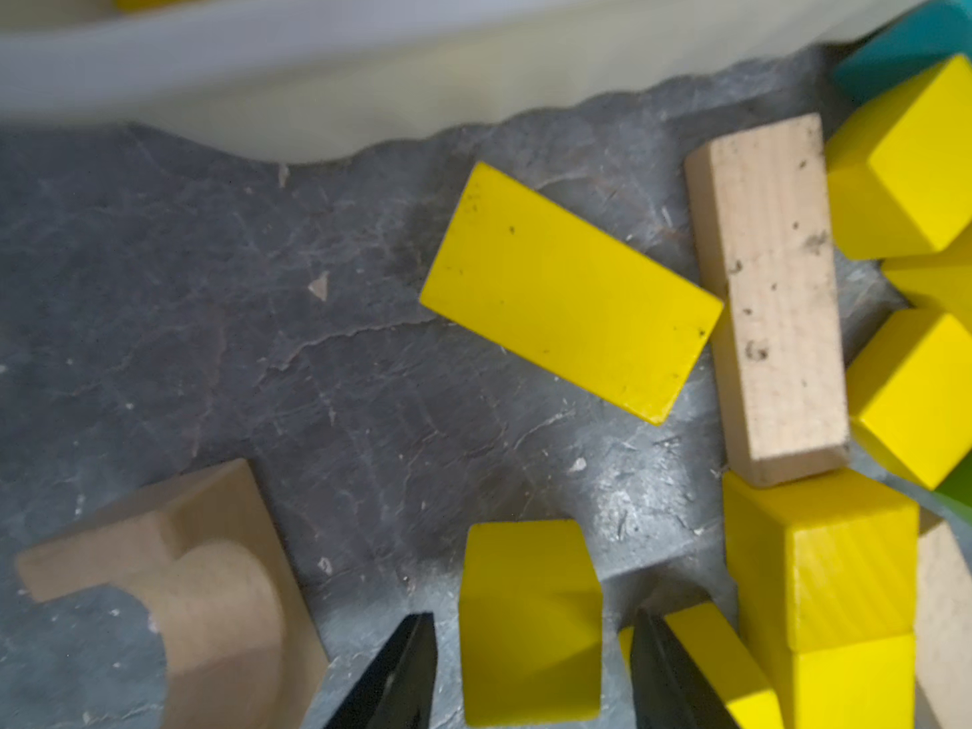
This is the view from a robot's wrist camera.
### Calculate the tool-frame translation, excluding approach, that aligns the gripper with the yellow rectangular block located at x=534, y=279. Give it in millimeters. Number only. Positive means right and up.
[1, 65]

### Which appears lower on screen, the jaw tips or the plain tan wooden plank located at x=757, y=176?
The jaw tips

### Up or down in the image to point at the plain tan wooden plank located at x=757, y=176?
up

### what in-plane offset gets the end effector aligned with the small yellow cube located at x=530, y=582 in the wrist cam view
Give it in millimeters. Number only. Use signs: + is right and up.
[0, 15]

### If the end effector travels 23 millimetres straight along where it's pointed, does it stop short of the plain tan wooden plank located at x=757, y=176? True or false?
True

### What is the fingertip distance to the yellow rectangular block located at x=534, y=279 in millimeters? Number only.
72

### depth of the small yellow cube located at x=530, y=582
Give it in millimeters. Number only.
90

